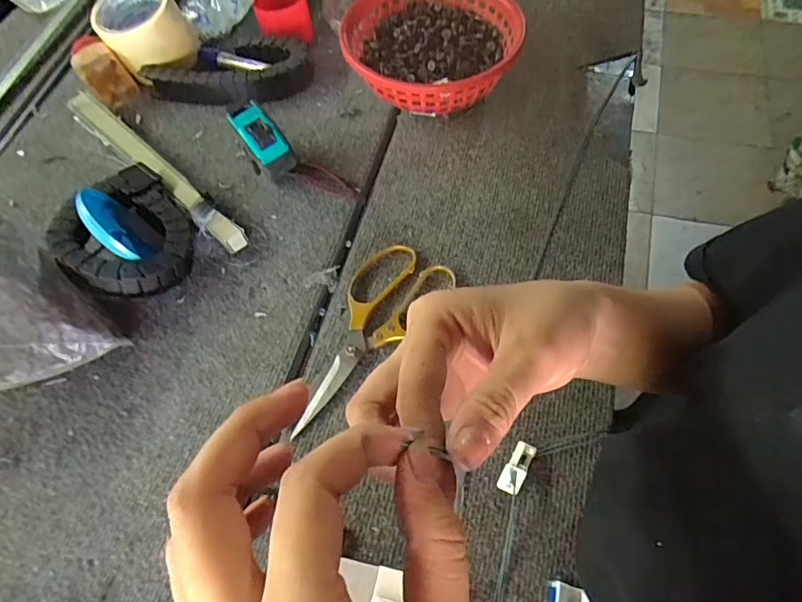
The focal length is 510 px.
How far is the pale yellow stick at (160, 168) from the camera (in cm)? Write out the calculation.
Edge pixels: (73, 96), (244, 248)
Physical span ≈ 24.4 cm
Apparent span = √((244 - 73)² + (248 - 96)²) = 229 px
Distance = focal length × physical span / apparent span = 510 × 24.4 / 229 = 54.3 cm
